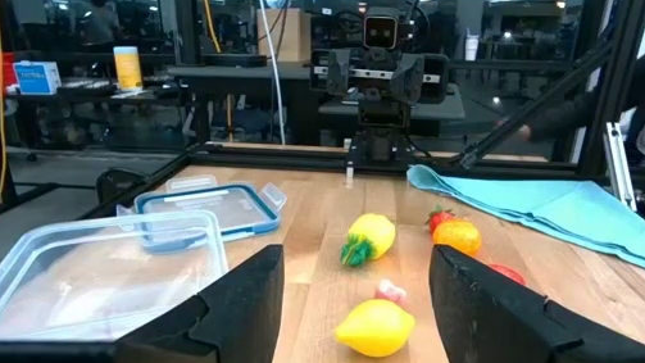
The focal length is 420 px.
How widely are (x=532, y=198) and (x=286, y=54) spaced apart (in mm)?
867

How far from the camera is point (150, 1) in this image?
3414 millimetres

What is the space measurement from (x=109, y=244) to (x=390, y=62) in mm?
423

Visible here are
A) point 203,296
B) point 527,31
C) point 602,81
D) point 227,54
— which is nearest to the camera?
point 203,296

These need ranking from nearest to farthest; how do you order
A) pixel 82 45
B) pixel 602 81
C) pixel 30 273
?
pixel 30 273 → pixel 602 81 → pixel 82 45

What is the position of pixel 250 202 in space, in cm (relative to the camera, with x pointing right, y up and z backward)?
(-10.6, -3.1, -61.2)

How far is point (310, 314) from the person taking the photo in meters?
0.38

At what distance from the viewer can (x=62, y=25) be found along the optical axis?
343.9 centimetres

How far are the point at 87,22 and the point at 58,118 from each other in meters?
0.88

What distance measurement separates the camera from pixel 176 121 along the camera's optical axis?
3.65 metres

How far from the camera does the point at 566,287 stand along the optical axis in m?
0.42

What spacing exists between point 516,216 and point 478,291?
1.836 feet

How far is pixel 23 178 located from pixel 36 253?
11.113 feet

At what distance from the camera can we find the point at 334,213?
1.940ft

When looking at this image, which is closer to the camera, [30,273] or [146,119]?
[30,273]

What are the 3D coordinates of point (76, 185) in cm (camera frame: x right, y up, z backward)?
(-180.7, -2.9, -302.5)

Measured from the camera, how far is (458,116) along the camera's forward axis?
3.331 ft

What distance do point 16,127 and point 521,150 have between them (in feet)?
13.63

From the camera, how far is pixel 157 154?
369.0 centimetres

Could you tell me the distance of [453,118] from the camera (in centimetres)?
101.2

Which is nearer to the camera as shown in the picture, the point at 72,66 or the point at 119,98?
the point at 119,98

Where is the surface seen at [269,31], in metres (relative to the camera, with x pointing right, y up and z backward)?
(-0.147, 0.418, -1.167)

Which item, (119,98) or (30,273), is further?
(119,98)
